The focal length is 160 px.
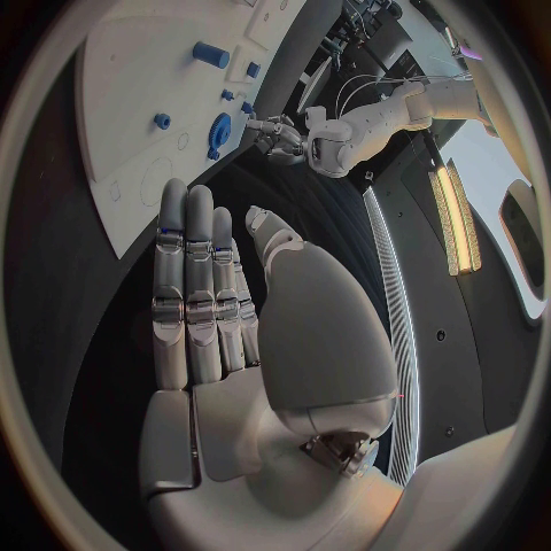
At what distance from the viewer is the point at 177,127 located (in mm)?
144

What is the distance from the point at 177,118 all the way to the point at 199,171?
142 millimetres

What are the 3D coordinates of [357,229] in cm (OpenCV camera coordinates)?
(104.3, -45.0, 166.6)

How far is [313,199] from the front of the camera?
126.5 cm

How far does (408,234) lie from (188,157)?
257.4cm

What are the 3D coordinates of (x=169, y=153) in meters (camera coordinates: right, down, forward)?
(-0.139, -0.135, 0.160)

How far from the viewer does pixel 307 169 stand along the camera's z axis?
145.8 cm

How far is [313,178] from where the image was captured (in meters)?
1.461

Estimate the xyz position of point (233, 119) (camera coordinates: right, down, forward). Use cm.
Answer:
(-8.2, -27.5, 27.0)

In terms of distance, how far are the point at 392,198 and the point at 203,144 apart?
10.430 ft

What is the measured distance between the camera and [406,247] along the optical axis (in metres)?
1.621

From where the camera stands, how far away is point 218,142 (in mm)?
252

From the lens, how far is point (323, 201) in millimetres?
1364

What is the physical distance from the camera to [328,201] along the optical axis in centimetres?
144.7

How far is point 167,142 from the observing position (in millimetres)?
144
